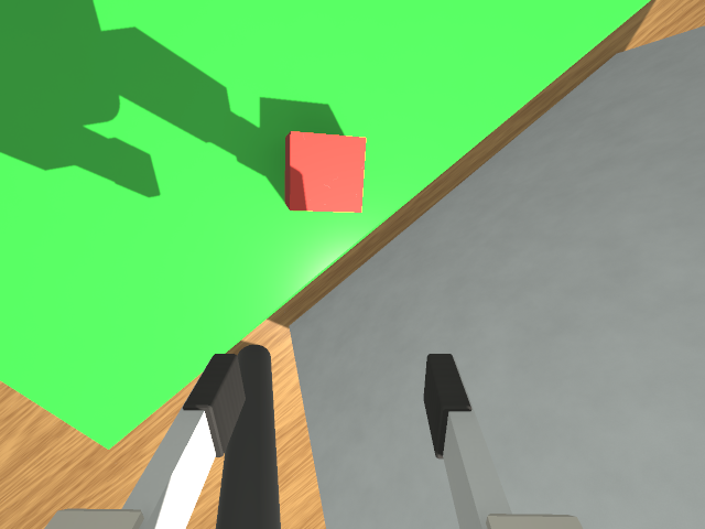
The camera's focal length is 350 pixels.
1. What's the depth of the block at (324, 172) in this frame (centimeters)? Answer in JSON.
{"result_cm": 18.6}
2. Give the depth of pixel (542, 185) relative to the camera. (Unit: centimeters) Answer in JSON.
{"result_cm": 69.2}
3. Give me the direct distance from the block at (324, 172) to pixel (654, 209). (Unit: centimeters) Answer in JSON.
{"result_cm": 51.1}
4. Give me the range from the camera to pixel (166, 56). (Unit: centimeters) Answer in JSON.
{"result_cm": 18.8}
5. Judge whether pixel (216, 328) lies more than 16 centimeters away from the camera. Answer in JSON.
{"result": true}
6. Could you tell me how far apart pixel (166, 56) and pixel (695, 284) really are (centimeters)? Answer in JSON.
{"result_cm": 50.7}
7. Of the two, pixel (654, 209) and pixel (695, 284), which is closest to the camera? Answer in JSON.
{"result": "pixel (695, 284)"}
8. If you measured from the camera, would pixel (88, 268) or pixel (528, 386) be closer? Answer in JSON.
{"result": "pixel (88, 268)"}
